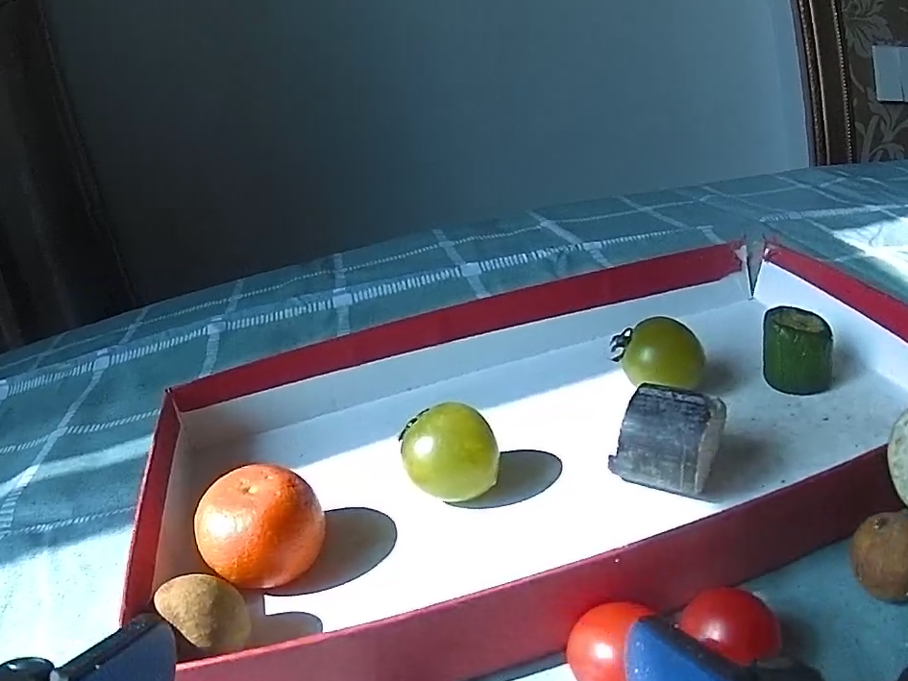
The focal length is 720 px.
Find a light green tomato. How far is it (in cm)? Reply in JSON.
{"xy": [451, 443], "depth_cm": 24.2}
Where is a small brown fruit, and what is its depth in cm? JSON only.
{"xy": [889, 551], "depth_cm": 16.2}
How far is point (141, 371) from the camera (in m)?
0.460
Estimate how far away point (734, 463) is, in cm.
24.4
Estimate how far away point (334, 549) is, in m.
0.248
